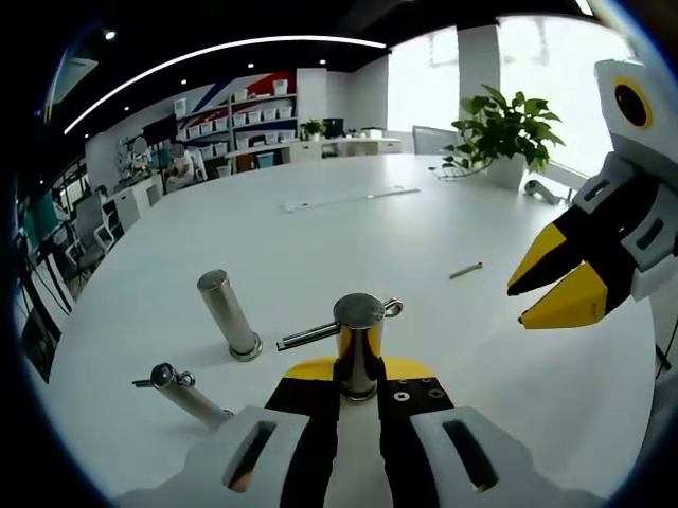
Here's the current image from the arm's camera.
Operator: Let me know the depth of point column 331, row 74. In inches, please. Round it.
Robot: 157
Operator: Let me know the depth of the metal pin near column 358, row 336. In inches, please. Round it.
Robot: 3
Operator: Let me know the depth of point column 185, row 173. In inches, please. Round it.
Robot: 109
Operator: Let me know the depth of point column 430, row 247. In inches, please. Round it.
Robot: 10
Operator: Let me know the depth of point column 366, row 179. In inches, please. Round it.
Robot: 22
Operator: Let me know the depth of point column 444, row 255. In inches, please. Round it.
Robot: 10
